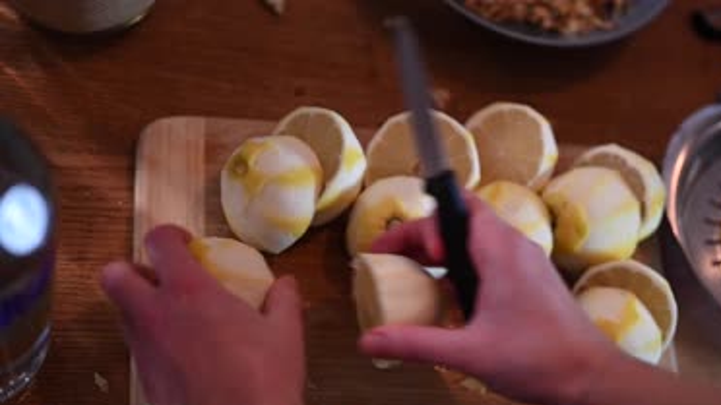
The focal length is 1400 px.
Does the peeled lemon seen at (270, 190) surpass 4.2 centimetres in width?
yes
Please compare the kitchen knife seen at (435, 165) and the halved lemon seen at (406, 154) and say which is nearer to the camera.
the kitchen knife
Along its longest axis, how long is the halved lemon seen at (406, 154)?
~6.5 centimetres
How far is the peeled lemon seen at (270, 190) from me, looking through this camera?
~76.4 centimetres
